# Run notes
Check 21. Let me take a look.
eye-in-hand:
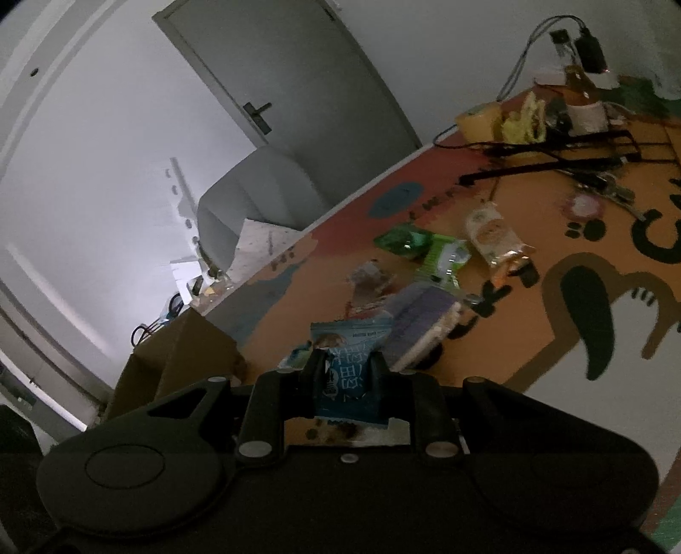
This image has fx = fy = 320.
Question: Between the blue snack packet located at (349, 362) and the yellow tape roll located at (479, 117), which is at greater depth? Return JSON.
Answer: {"answer": "yellow tape roll"}

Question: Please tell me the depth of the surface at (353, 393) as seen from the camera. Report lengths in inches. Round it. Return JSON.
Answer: {"answer_in": 4}

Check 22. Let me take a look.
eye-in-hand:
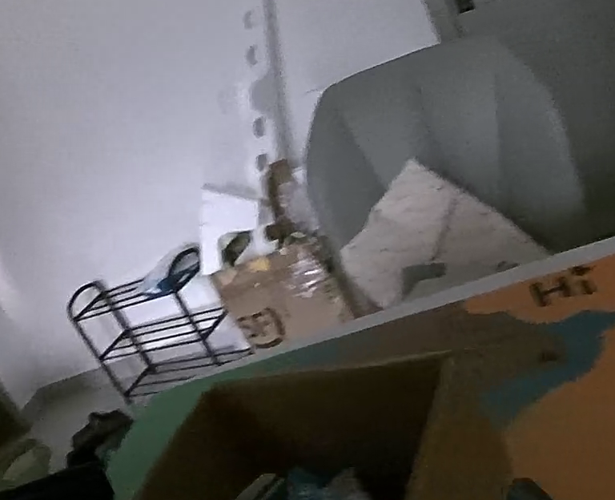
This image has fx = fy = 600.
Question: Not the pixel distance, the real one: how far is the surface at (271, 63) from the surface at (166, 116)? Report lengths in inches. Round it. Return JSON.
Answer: {"answer_in": 17}

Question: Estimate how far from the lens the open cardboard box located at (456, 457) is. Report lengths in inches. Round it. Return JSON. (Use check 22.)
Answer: {"answer_in": 9}

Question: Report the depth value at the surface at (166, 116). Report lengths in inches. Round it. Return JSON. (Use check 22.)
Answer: {"answer_in": 79}

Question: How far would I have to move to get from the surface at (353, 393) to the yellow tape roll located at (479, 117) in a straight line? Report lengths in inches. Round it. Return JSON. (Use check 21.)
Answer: {"answer_in": 17}

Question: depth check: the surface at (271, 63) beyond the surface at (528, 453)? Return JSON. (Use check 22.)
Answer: {"answer": true}

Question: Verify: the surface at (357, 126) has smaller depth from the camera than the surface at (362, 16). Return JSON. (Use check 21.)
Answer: {"answer": false}

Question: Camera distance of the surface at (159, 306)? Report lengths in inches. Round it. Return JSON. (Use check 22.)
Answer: {"answer_in": 90}

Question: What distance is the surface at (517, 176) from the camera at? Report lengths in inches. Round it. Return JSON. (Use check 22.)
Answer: {"answer_in": 38}

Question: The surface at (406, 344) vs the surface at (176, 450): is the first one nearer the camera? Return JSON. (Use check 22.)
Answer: {"answer": false}

